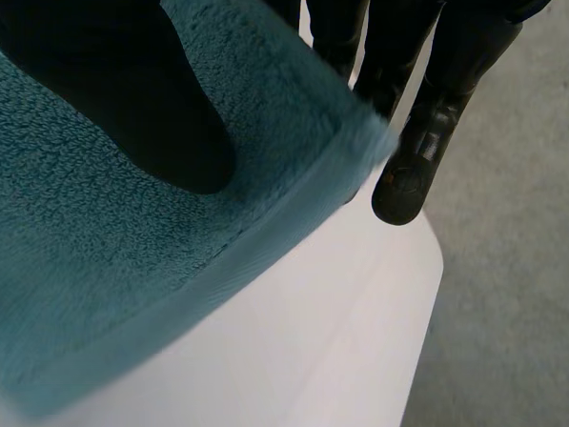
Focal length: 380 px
range to the surface at (x=548, y=299) (centimeters): 61
range to the surface at (x=485, y=366) (centimeters): 71
range to the surface at (x=247, y=381) (centimeters): 25
range to the surface at (x=535, y=309) (centimeters): 63
range to the surface at (x=407, y=338) (centimeters): 44
range to the surface at (x=476, y=373) (centimeters): 72
the surface at (x=236, y=369) depth estimate (centimeters): 25
